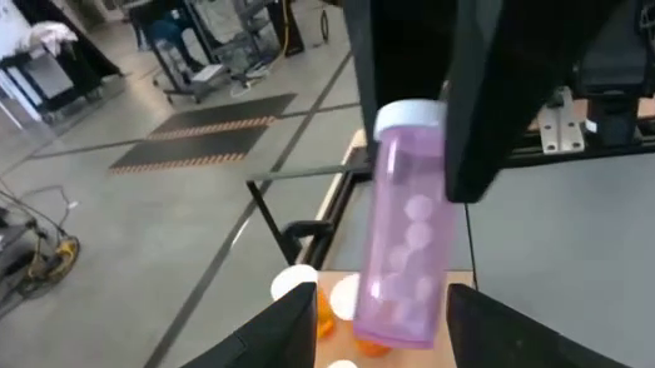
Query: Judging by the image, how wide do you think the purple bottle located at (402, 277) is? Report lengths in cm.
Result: 2.1 cm
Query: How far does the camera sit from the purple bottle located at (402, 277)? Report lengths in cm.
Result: 10.0 cm
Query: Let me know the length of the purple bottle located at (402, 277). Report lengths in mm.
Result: 62 mm
